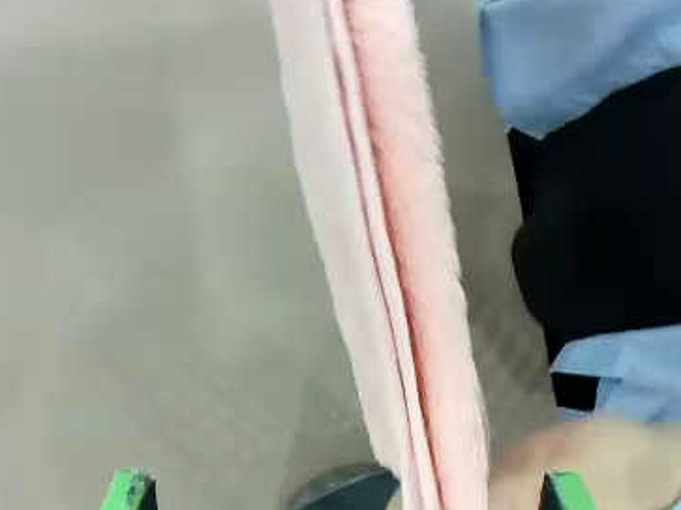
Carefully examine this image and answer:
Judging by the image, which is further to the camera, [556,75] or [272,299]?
[272,299]

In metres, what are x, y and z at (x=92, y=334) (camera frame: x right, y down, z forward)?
(-0.232, 0.073, 0.605)

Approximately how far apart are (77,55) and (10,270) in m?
0.23

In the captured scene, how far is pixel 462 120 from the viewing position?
2.250 feet

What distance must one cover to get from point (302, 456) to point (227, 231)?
0.22 meters

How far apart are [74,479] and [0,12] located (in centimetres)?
49.6

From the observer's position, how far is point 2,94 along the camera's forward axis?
2.070ft

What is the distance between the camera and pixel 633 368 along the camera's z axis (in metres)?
0.53

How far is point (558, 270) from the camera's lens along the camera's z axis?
622 mm

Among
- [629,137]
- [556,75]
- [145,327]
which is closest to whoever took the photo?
[629,137]

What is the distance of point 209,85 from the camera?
658 mm

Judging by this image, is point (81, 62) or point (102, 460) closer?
point (102, 460)

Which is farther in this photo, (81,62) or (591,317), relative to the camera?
(81,62)

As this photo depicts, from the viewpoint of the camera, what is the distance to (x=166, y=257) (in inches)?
24.63

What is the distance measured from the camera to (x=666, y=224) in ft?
1.60

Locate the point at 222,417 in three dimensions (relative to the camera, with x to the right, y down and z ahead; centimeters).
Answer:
(-10.9, 14.9, 60.7)

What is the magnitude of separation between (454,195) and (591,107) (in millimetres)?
164

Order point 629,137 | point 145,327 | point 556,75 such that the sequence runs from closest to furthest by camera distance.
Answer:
1. point 629,137
2. point 556,75
3. point 145,327

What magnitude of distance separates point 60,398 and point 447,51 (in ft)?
1.72

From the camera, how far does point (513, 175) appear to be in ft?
2.24

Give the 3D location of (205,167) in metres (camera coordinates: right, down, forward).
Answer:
(-0.130, -0.085, 0.644)

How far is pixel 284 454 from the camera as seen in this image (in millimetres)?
607

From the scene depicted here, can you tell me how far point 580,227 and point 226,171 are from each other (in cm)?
33.7
